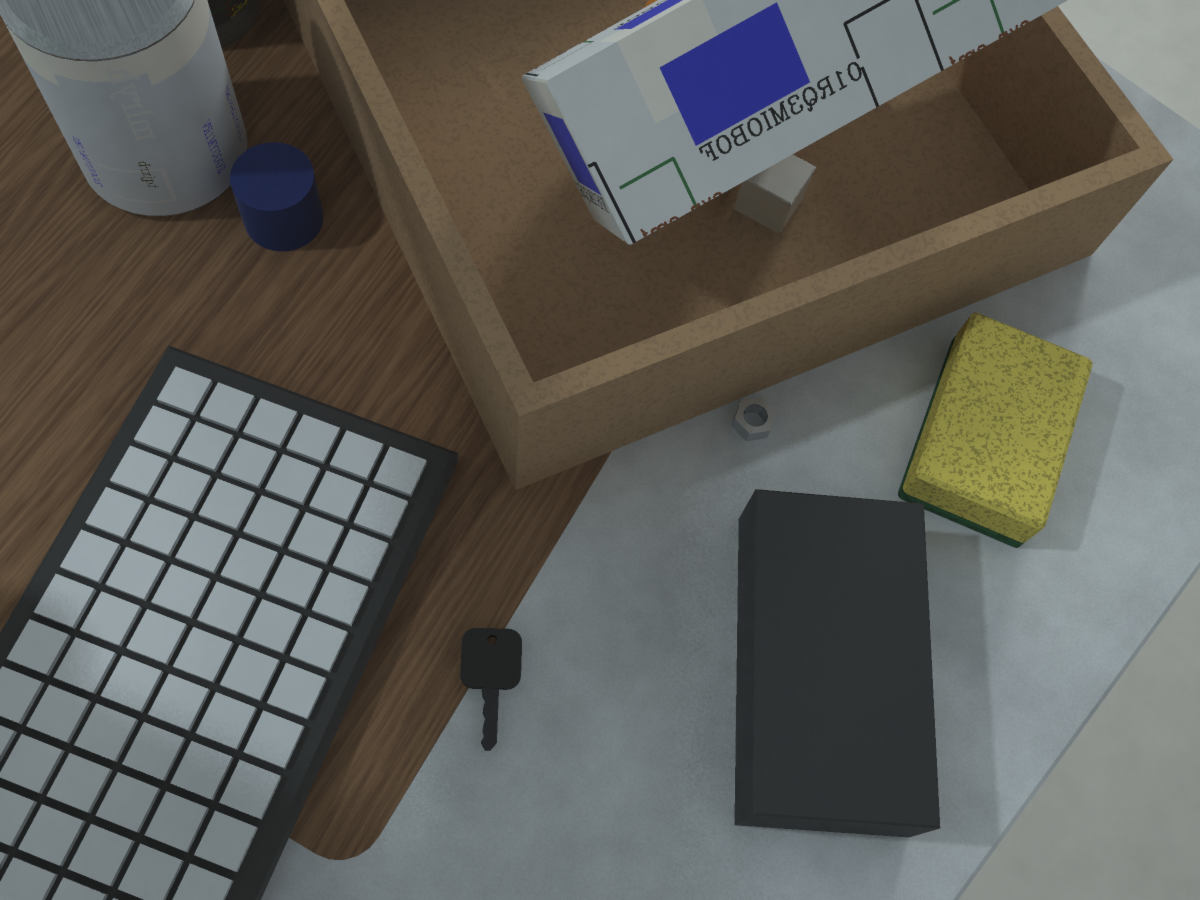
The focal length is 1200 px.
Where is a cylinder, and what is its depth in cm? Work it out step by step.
Location: (277, 196)
Opposite edges: (261, 144), (295, 248)
Size in the image = √((295 − 261)² + (248 − 144)²) = 109 px
Real size ≈ 4.6 cm
Depth = focal length × real size / size in the image = 1200 × 4.6 / 109 = 50.6 cm
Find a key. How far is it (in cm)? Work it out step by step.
Location: (491, 671)
Opposite edges: (486, 750), (492, 628)
Size in the image = √((492 − 486)² + (750 − 628)²) = 122 px
Real size ≈ 4.7 cm
Depth = focal length × real size / size in the image = 1200 × 4.7 / 122 = 46.2 cm
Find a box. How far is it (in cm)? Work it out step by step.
Location: (834, 667)
Opposite edges: (836, 831), (841, 496)
Size in the image = √((841 − 836)² + (831 − 496)²) = 335 px
Real size ≈ 12.6 cm
Depth = focal length × real size / size in the image = 1200 × 12.6 / 335 = 45.1 cm
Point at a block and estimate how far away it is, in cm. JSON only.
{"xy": [775, 192], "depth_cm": 53.9}
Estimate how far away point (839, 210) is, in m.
0.568
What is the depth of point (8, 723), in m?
0.436
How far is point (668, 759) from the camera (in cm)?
46.5
